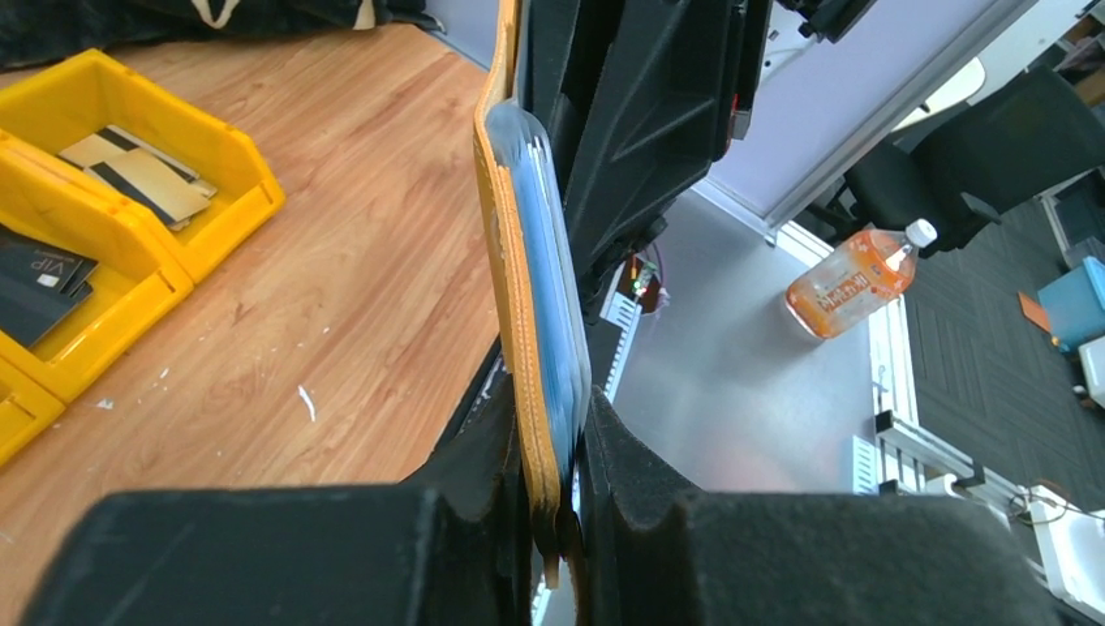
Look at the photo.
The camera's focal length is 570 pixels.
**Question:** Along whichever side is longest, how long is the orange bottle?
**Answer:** The overall length of the orange bottle works out to 201 mm.

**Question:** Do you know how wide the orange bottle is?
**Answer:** The estimated width of the orange bottle is 95 mm.

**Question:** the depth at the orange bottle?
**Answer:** From the viewpoint of this photo, the orange bottle is 730 mm away.

